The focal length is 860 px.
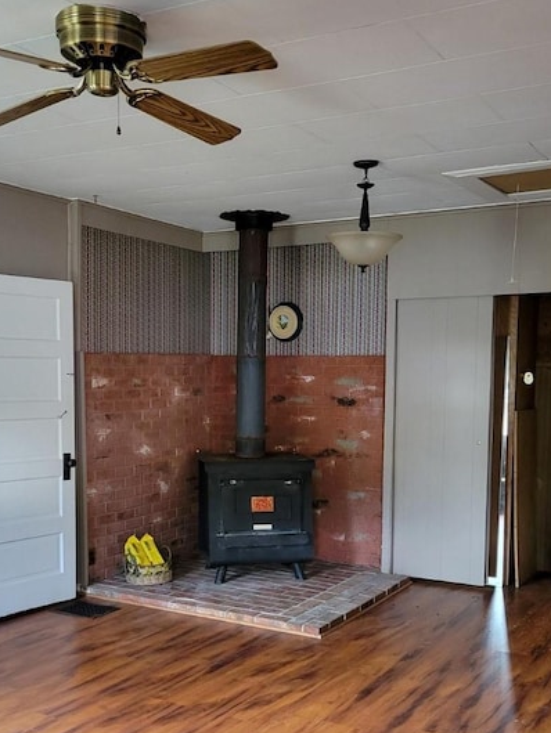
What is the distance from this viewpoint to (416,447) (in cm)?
599

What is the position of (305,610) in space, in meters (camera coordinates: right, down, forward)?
(0.18, 1.45, 4.99)

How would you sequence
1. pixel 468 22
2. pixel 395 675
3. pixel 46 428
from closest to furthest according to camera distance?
1. pixel 468 22
2. pixel 395 675
3. pixel 46 428

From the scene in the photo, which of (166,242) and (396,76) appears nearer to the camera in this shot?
(396,76)

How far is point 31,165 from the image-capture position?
461 centimetres

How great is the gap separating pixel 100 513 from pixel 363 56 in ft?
12.0

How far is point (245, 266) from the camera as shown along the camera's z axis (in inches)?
237

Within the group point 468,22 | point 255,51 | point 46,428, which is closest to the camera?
point 255,51

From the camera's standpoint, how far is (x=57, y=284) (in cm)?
533

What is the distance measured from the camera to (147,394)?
613 centimetres

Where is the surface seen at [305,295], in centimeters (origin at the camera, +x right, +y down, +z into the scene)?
(22, -52, 649)

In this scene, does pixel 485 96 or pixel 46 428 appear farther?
pixel 46 428

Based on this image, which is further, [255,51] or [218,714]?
[218,714]

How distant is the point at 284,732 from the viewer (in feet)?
11.1

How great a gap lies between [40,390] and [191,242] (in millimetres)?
1991

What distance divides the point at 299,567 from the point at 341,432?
108 cm

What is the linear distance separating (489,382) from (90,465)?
8.78 ft

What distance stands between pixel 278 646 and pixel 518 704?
132 centimetres

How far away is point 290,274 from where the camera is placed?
6.55 meters

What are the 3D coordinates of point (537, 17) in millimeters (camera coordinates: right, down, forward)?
(781, -1034, 2706)

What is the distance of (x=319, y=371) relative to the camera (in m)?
6.42

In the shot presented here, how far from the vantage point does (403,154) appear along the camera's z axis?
434 cm

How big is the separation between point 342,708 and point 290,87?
8.40ft
